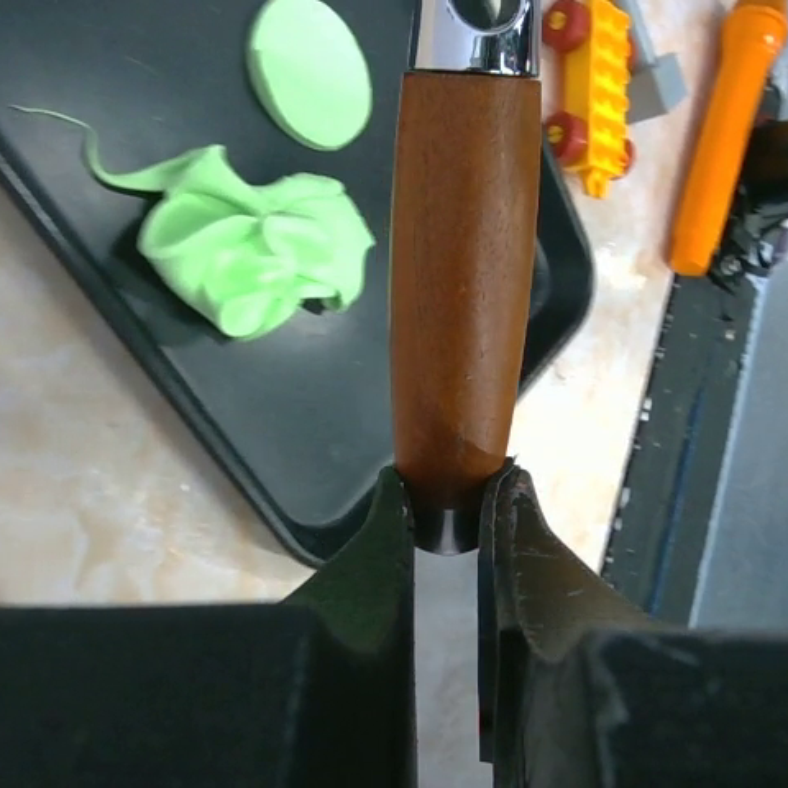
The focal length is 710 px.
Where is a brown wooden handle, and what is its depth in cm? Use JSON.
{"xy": [468, 114], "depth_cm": 10.9}
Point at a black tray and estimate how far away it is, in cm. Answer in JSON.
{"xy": [130, 64], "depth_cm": 25.4}
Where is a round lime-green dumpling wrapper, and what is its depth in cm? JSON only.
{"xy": [309, 69], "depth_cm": 29.8}
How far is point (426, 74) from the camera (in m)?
0.108
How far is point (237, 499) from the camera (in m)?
0.287
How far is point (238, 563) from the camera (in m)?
0.288
